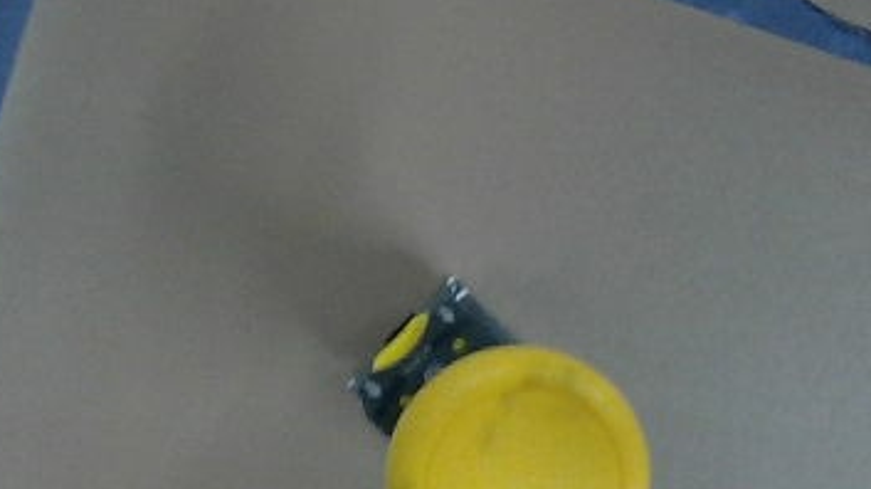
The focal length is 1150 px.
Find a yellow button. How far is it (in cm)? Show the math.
Pixel: (516, 458)
Endpoints: (386, 479), (647, 479)
Span in pixels = 647 - 386 = 261 px
Real span ≈ 3.9 cm
Depth = focal length × real span / span in pixels = 1150 × 3.9 / 261 = 17.2 cm
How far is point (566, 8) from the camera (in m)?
0.234
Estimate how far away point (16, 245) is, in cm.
22.6
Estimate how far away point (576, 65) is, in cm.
23.5
